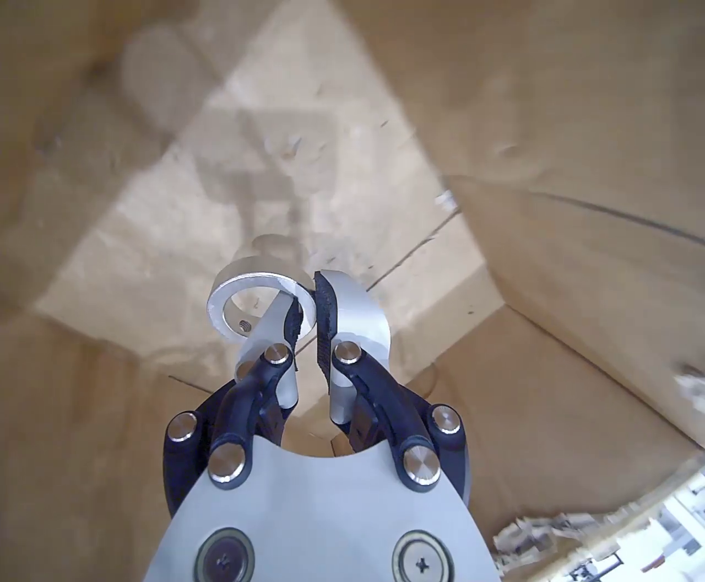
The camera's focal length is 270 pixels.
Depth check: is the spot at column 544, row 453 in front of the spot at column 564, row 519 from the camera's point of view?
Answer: nope
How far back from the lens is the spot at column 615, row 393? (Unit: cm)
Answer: Looks like 17.0 centimeters.
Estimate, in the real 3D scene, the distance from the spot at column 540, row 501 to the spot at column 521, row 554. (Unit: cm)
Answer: I get 3.4 centimeters.
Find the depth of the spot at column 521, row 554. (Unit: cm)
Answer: The camera is 14.4 centimeters from the spot at column 521, row 554.
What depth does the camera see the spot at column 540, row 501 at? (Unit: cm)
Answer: Estimated at 15.9 centimeters.
